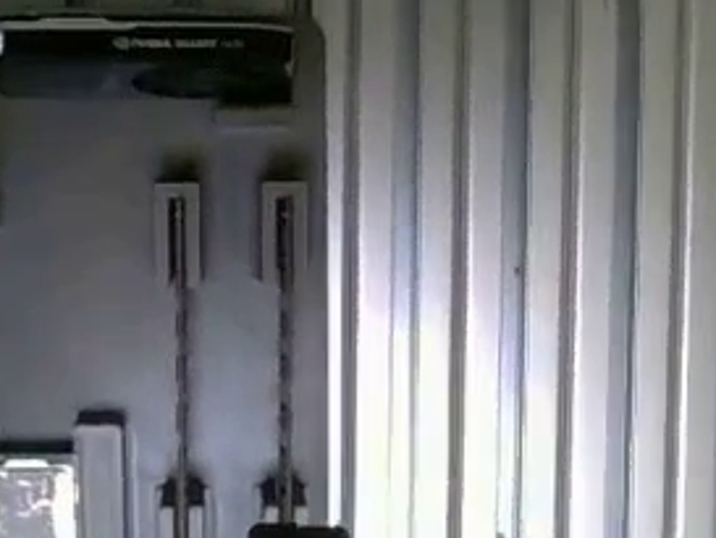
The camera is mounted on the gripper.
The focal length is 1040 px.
The estimated depth of the point at (289, 460) from the camera is 0.372 metres.
The point at (386, 185) and the point at (591, 95) sit about 0.081 metres from each other.
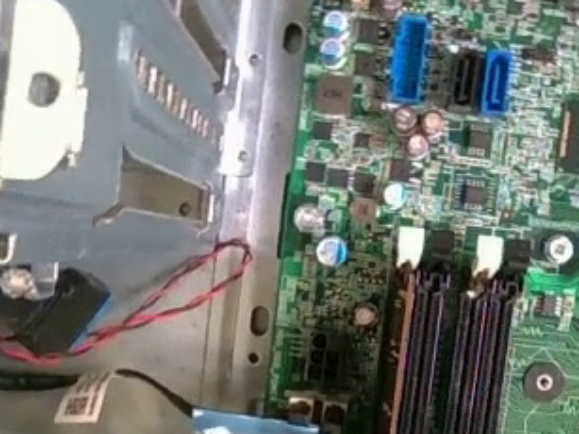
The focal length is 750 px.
The estimated depth of the point at (212, 2) from the camera is 0.176 metres.
The point at (261, 110) and the point at (215, 270) sit about 0.050 metres from each other.
